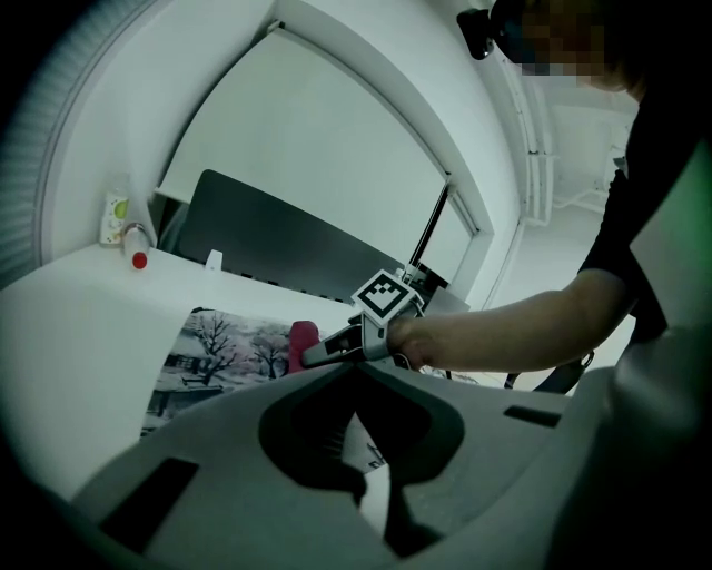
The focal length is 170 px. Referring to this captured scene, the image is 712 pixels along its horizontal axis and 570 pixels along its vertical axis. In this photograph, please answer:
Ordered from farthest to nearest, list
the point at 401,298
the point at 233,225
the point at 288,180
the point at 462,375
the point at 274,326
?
1. the point at 288,180
2. the point at 462,375
3. the point at 233,225
4. the point at 274,326
5. the point at 401,298

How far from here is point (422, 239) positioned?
111.0 centimetres

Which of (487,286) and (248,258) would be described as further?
(487,286)

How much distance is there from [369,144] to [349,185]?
0.749ft

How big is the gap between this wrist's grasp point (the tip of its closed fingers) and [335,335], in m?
0.119

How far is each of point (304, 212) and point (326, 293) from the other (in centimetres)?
29.0

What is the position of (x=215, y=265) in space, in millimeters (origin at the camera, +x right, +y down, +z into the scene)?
(-388, -47, 388)

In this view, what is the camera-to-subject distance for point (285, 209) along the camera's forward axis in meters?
0.432

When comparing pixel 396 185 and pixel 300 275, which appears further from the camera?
pixel 396 185

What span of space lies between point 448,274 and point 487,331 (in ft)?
5.229

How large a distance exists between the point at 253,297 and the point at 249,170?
457 mm

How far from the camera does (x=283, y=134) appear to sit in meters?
0.470

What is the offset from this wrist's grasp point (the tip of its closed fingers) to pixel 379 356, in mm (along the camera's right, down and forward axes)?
(22, 35, 79)

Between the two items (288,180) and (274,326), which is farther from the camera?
(288,180)

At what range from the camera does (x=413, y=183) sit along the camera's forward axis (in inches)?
33.50

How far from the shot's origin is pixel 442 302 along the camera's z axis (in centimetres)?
106.6

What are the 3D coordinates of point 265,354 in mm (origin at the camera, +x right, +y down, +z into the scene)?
(-146, 118, 242)

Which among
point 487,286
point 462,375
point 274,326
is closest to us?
point 274,326

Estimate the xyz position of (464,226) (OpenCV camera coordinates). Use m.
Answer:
(1.047, -0.535, 1.400)

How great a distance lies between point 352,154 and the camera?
628mm

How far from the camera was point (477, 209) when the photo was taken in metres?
1.199

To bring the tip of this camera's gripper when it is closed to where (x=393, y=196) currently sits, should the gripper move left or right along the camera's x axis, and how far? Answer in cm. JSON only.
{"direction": "right", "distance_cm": 19.3}

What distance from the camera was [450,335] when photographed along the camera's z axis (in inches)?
6.89

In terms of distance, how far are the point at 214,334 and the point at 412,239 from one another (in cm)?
105.0

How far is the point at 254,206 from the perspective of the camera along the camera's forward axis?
0.387m

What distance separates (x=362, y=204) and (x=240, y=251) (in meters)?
0.562

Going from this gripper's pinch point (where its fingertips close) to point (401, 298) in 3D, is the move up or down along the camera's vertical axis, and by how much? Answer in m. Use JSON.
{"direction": "up", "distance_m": 0.033}
